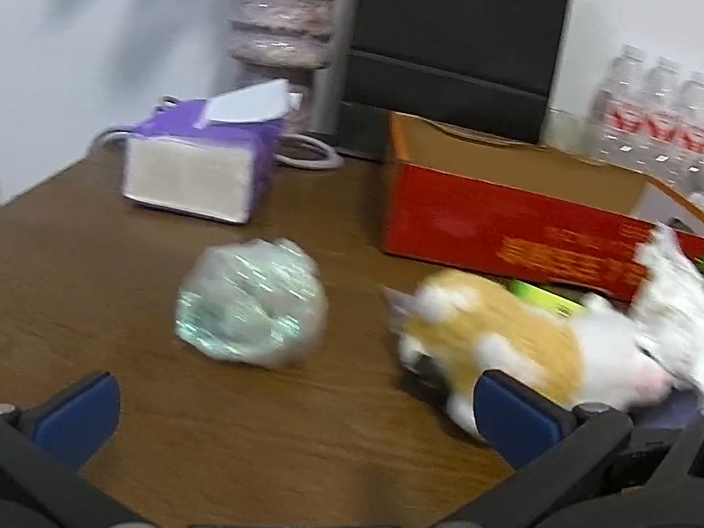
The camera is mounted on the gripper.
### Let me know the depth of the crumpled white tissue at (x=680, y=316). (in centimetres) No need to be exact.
23 centimetres, roughly.

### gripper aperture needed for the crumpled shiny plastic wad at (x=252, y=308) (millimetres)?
Close to 76 millimetres.

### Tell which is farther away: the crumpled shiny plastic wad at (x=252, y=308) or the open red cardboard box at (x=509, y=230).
That's the open red cardboard box.

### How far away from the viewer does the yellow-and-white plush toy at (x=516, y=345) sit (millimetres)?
It's about 217 millimetres away.

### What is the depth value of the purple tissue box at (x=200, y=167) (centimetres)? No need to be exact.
About 41 centimetres.

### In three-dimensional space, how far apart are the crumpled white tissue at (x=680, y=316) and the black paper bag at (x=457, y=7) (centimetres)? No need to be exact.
I'd say 49 centimetres.

